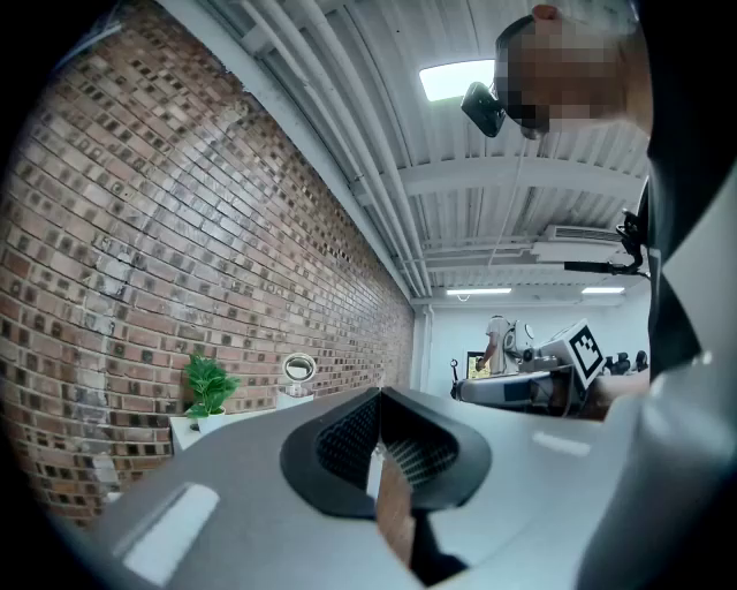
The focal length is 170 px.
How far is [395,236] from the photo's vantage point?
2.082m

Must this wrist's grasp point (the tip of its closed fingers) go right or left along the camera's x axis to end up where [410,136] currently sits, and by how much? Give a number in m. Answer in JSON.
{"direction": "right", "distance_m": 0.350}

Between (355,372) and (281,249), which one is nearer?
(281,249)

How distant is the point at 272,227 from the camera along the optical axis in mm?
852

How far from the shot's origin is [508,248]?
200.9 cm

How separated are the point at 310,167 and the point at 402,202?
0.880 meters

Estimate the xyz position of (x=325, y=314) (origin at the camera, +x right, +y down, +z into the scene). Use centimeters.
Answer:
(-34.7, 12.8, 126.3)

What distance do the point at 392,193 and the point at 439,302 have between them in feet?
8.789

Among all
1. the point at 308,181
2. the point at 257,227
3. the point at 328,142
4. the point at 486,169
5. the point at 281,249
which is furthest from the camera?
the point at 328,142

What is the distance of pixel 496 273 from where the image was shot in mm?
3066

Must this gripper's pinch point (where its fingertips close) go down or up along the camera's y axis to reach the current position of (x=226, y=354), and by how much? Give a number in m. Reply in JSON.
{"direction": "down", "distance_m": 0.200}

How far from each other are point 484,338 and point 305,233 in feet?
13.258

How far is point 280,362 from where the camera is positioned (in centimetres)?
88.0

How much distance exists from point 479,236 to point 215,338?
119.41 inches

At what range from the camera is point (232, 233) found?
2.122ft

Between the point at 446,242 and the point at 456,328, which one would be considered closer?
the point at 446,242

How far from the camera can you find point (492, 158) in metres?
1.191

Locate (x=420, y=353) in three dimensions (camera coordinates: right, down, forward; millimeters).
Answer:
(1138, 1313, 3860)

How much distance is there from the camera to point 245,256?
71.9cm

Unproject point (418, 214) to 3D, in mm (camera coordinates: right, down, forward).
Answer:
(631, -1113, 2187)

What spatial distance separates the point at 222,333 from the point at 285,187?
89.4 cm

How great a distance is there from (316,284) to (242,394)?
803 mm

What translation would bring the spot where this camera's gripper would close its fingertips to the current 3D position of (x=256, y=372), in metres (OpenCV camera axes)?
(-0.588, 0.328, 0.628)

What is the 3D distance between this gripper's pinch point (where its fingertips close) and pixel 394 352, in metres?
2.785

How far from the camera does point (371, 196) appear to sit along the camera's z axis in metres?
1.483

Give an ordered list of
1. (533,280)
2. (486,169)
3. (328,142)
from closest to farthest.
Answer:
(486,169)
(328,142)
(533,280)

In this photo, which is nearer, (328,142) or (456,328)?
(328,142)
